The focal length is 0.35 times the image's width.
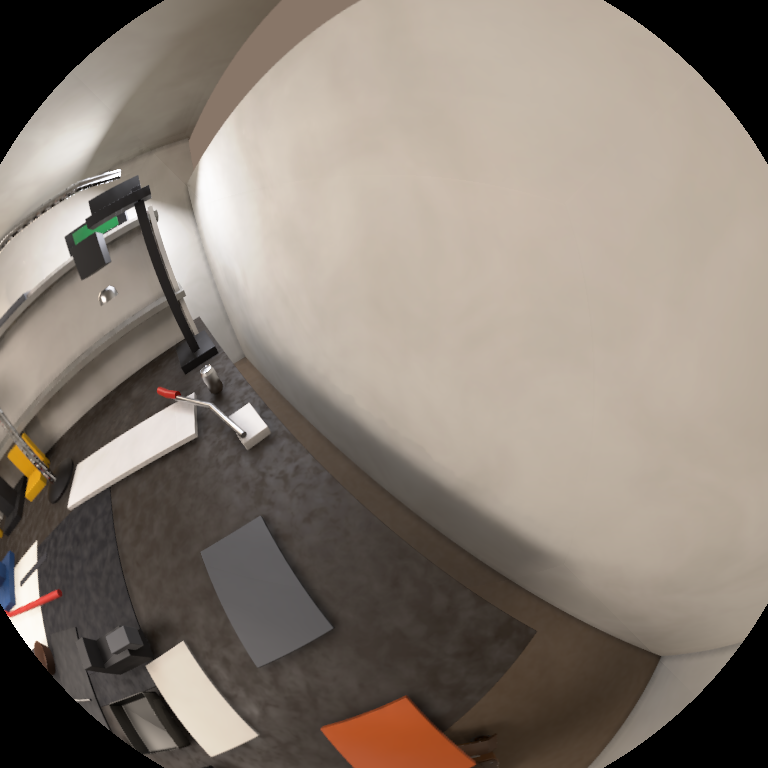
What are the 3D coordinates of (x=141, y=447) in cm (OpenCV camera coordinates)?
(-97.3, 25.5, 73.4)

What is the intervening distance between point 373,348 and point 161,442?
2.891 feet

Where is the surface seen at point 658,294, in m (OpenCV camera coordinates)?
(0.331, -0.108, 0.185)

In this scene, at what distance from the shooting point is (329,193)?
19.03 inches

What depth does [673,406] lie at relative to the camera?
0.713 feet

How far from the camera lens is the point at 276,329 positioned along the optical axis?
48.63 inches

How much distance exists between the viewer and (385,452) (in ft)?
3.481

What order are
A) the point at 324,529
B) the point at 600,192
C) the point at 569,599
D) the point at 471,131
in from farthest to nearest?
the point at 569,599, the point at 324,529, the point at 471,131, the point at 600,192

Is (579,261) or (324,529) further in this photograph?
(324,529)

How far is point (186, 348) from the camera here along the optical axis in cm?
122.0

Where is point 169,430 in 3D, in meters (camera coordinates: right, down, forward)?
(-0.841, 0.182, 0.797)

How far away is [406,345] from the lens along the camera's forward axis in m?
0.603

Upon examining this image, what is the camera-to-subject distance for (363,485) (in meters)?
1.404

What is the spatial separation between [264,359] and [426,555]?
5.396 ft

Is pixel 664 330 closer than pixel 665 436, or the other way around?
pixel 664 330

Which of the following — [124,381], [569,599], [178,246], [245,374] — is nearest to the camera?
[569,599]

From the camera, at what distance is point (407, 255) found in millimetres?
453

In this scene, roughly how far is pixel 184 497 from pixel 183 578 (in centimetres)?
26.7

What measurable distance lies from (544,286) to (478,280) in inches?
4.28

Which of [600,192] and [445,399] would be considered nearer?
[600,192]

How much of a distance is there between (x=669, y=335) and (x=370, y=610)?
70.2 cm

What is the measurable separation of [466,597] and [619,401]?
18.94 inches

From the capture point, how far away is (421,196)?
356mm
